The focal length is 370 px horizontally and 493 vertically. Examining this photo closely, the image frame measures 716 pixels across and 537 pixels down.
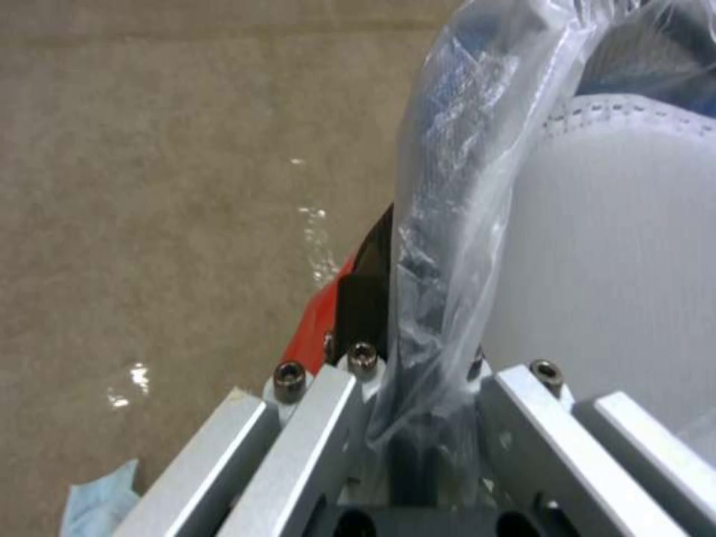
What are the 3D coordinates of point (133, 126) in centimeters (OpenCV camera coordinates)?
(-42.2, -20.0, 67.9)

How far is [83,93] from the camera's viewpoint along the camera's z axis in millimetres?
699

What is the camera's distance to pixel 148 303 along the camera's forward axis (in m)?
0.526

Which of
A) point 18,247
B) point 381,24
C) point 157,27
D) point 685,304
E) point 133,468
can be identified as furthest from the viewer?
point 381,24

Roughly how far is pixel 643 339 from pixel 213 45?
902 mm

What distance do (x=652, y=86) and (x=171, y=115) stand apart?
2.472 feet

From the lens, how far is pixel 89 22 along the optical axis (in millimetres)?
798

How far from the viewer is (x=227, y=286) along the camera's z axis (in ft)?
1.824

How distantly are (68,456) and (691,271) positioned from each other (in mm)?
581

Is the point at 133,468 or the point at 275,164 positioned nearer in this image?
the point at 133,468

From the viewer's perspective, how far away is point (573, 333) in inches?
6.51

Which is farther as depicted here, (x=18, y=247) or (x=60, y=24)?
(x=60, y=24)

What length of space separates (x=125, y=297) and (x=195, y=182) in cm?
19.1

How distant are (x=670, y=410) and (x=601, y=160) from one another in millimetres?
85

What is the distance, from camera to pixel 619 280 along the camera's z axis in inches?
6.45

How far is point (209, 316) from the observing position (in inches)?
20.89

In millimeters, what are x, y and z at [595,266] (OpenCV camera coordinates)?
(107, -1, 165)

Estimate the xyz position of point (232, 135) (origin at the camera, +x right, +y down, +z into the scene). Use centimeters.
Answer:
(-24.4, -19.3, 70.3)

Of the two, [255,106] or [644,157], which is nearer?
[644,157]

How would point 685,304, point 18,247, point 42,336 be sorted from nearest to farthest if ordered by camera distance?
point 685,304
point 42,336
point 18,247

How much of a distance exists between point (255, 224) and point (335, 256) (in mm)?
143

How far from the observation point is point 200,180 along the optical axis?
64.1 cm

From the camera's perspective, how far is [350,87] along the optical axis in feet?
2.690
